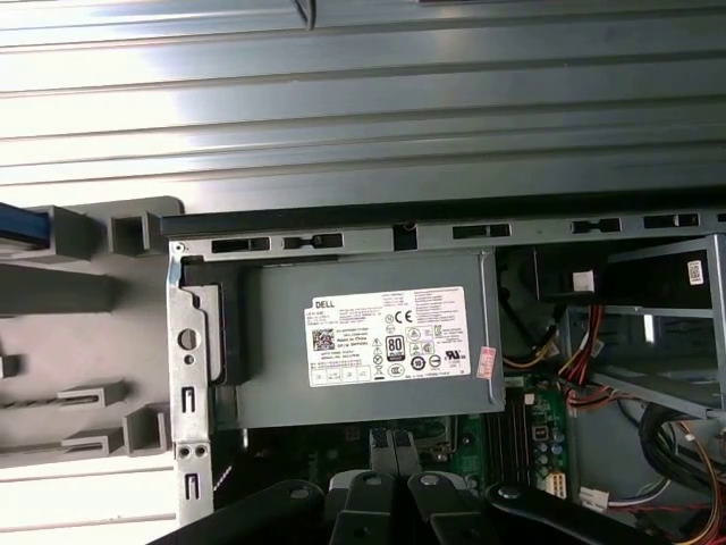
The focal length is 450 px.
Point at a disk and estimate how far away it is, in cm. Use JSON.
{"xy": [20, 223], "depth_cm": 30.4}
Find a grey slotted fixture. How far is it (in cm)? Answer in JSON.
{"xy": [102, 284], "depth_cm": 35.4}
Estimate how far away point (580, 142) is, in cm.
38.2
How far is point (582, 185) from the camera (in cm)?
38.0
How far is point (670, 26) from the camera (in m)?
0.389
